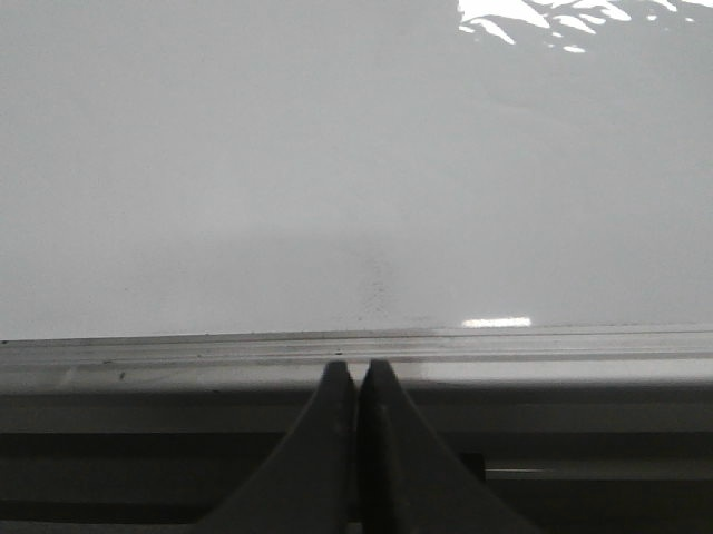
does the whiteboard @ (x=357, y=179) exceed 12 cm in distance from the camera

Yes

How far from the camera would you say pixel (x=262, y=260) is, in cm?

20.8 cm, roughly.

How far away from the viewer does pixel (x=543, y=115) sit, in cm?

The depth is 20.0 cm.

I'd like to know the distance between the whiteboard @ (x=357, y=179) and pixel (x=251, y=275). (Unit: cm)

approx 5.4 cm

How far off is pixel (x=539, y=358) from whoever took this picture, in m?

0.188 m or so.

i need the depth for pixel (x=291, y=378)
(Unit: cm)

It's 19.2 cm away.

